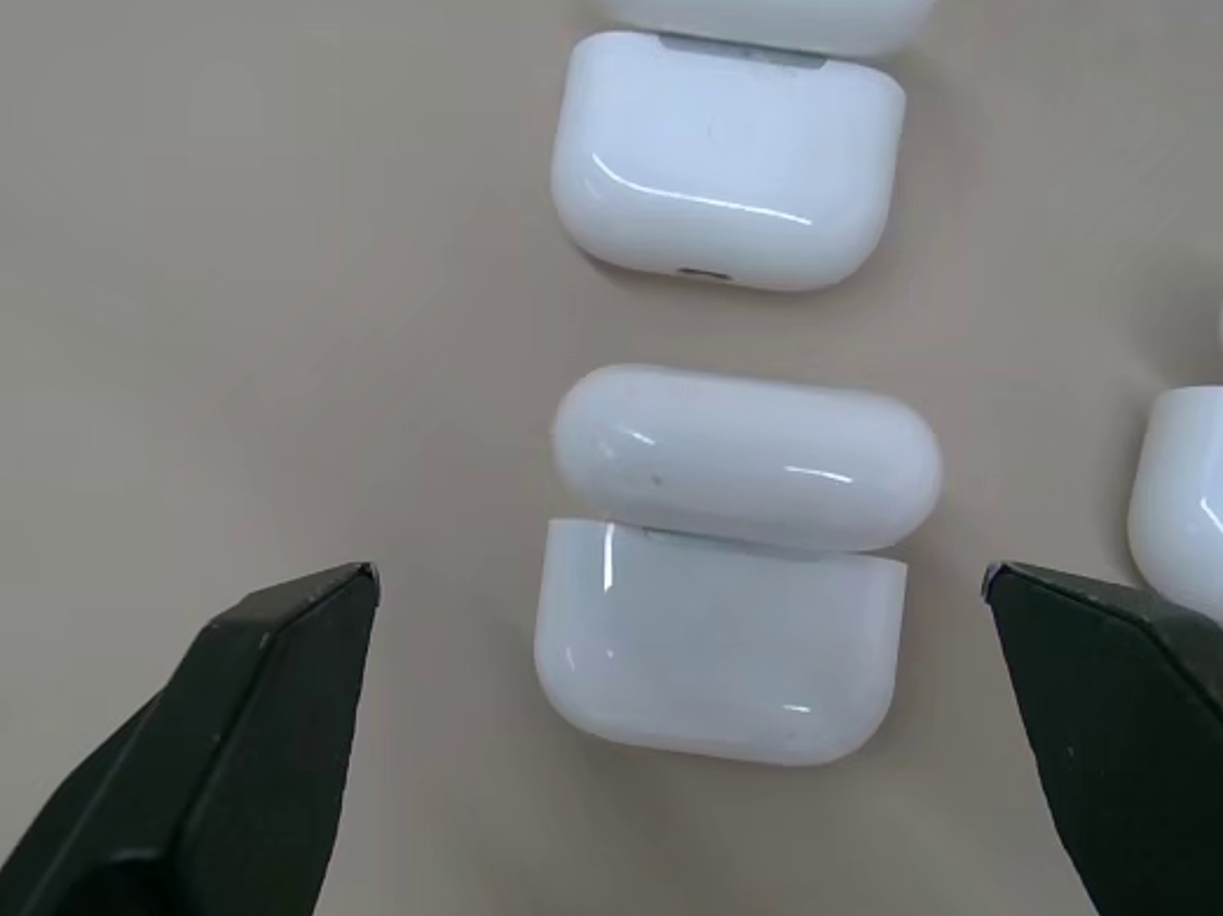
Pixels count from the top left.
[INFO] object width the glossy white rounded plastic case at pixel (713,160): 3.0 centimeters
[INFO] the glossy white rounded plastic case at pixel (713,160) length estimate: 4.5 centimeters
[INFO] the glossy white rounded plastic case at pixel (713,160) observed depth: 11.7 centimeters
